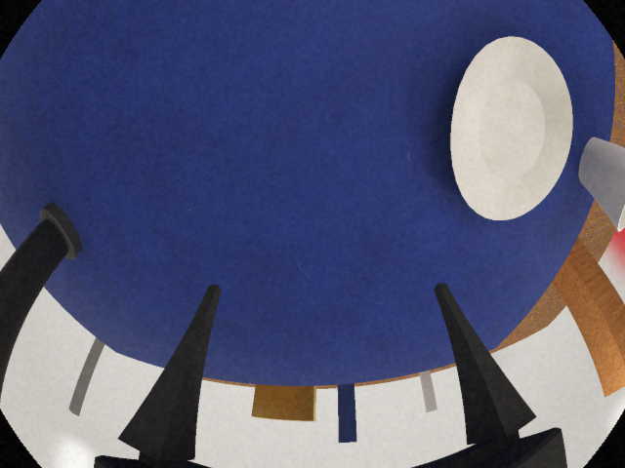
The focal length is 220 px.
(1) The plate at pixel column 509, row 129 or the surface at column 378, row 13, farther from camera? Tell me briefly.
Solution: The plate at pixel column 509, row 129, I'd say.
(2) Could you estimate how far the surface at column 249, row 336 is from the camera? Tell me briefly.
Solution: The camera is 0.29 m from the surface at column 249, row 336.
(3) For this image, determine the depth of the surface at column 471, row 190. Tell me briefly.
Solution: Estimated at 0.12 m.
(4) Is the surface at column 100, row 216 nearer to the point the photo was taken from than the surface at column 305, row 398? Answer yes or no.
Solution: Yes
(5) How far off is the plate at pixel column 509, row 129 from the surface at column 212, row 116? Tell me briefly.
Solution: approx 0.20 m
